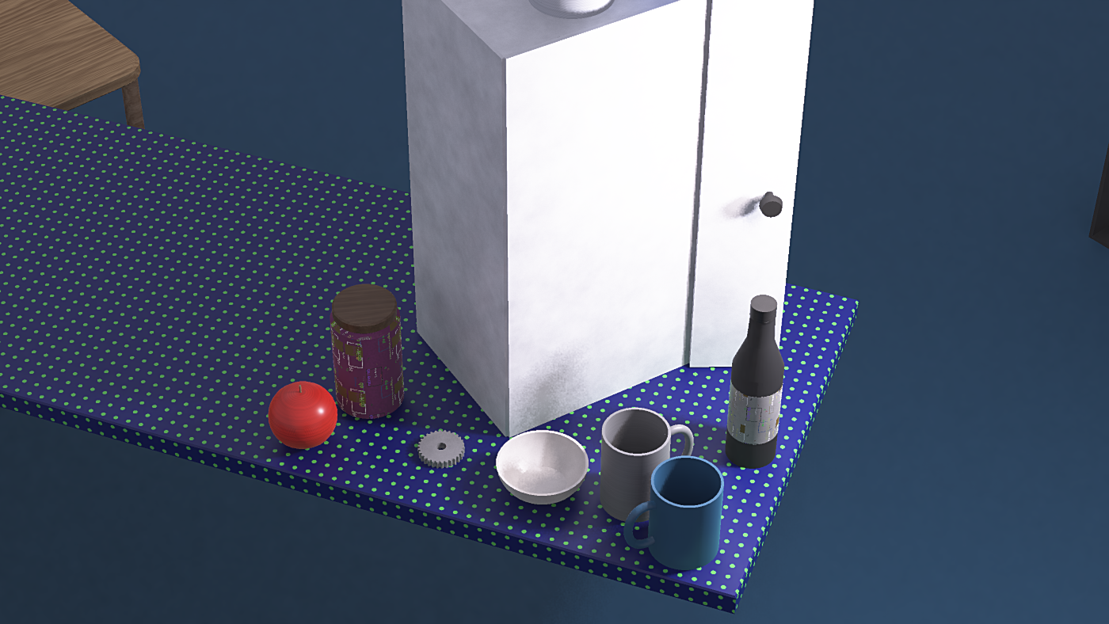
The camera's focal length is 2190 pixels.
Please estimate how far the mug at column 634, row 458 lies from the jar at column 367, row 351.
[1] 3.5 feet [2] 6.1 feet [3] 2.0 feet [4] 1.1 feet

4

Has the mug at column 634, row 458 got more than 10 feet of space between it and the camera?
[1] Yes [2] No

2

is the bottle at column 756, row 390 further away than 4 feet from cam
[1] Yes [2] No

1

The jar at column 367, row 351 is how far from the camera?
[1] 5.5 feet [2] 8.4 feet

2

